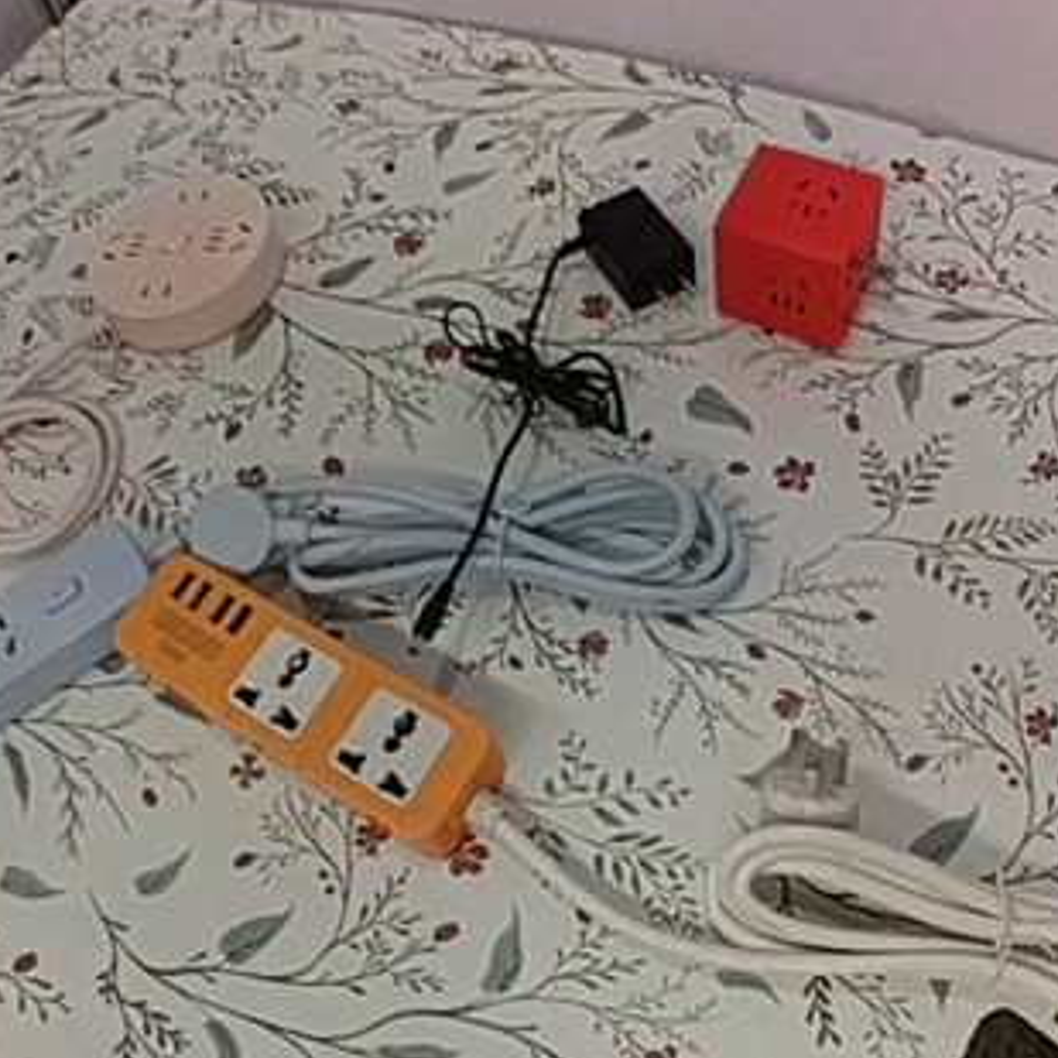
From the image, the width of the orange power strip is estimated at 1.9in.
